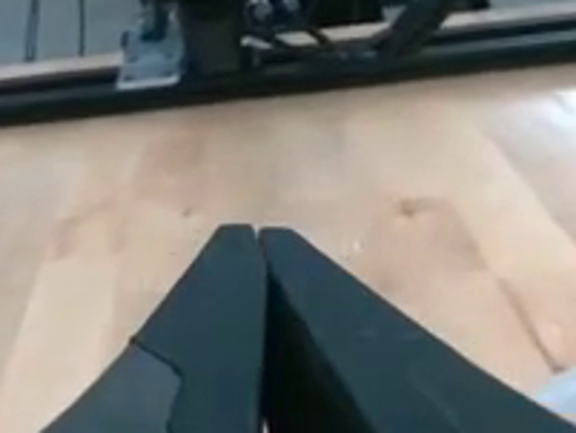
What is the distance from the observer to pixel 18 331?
0.456 m

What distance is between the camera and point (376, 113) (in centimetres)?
68.3

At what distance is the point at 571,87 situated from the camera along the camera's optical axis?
2.291 feet

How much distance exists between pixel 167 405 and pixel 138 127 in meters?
0.648

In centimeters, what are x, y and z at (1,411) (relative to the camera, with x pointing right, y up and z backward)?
(-12.4, -8.4, -39.9)

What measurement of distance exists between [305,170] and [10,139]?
9.67 inches

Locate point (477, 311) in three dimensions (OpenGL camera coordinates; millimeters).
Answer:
(85, -42, -446)

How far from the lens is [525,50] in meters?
0.745

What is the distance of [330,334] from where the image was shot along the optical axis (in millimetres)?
80

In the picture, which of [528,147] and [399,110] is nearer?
[528,147]

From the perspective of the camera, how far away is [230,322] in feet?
0.266

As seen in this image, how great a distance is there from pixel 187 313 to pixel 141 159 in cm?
56.8

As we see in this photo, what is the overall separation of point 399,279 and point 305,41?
41.0 centimetres

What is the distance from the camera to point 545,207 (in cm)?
53.3

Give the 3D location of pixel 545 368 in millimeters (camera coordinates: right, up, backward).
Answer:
(104, -61, -404)

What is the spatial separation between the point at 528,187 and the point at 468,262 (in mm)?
96

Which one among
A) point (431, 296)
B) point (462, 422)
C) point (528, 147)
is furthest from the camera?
point (528, 147)

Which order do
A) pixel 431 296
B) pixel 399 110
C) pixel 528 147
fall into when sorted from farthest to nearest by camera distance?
pixel 399 110 > pixel 528 147 > pixel 431 296

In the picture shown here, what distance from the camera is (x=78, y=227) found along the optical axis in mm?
554

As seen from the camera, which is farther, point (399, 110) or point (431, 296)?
point (399, 110)

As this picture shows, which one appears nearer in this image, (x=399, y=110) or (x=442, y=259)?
(x=442, y=259)

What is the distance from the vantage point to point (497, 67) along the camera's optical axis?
2.448 ft

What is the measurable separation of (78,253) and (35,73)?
358 millimetres
